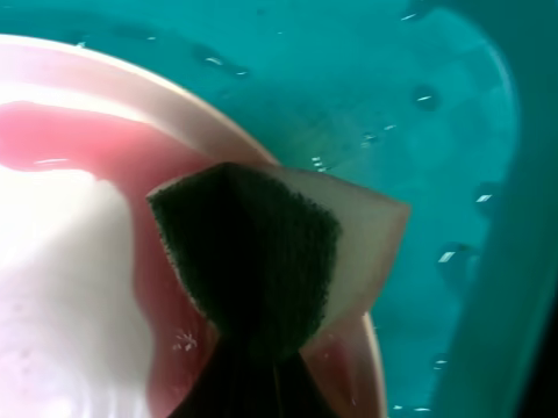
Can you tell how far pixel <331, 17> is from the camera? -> About 10.8 cm
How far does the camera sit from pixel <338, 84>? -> About 10.9 cm
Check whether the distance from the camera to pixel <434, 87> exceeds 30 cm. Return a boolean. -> False
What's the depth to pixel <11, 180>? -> About 9.8 cm
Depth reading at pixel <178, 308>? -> About 10.3 cm
